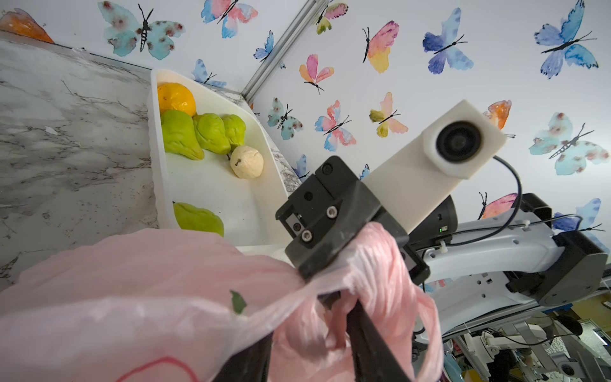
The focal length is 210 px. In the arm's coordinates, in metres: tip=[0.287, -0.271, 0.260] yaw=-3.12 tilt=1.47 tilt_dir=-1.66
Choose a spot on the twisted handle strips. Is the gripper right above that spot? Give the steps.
Twisted handle strips: pixel (380, 264)
Spot straight below the gripper: below the image
Offset right in the image ≈ 0.001 m
Offset up in the image ≈ 0.005 m
Image right, in the arm's axes = (cos(yaw), sin(yaw)) = (cos(-3.12), sin(-3.12)) = (-1.000, -0.022)
Image up, in the arm's axes = (-sin(yaw), cos(yaw)) = (0.022, -1.000)
Move = offset right × image right + offset up × image up = 0.001 × (-1.000, -0.022) + 0.005 × (0.022, -1.000) = (-0.001, -0.005) m
New position = tip + move = (0.287, -0.271) + (-0.001, -0.005) = (0.286, -0.276) m
Length of the move = √((-0.001)² + (-0.005)²) = 0.005 m
Lined up (within 0.02 m)? 0.005 < 0.02, so yes
